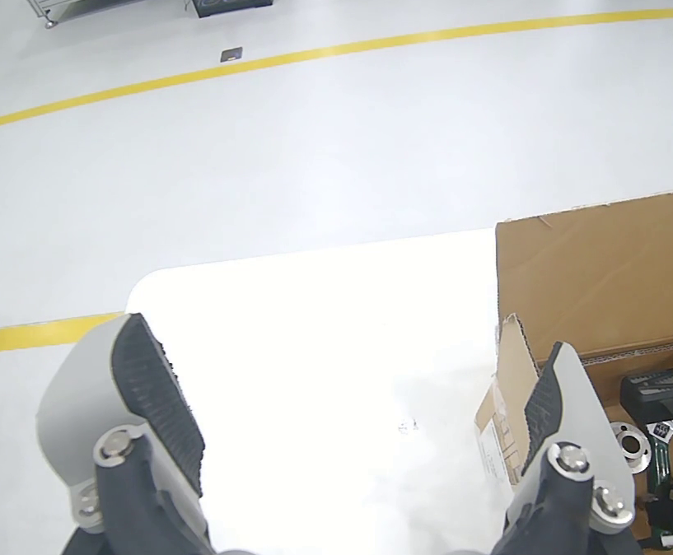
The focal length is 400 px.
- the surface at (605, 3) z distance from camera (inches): 82.4
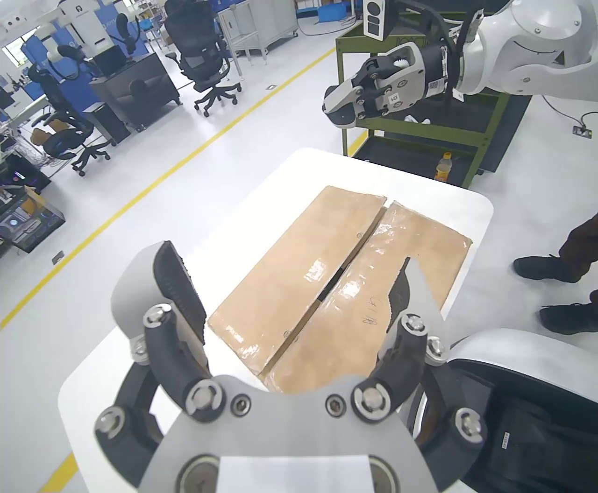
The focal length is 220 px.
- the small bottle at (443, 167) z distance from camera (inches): 42.3
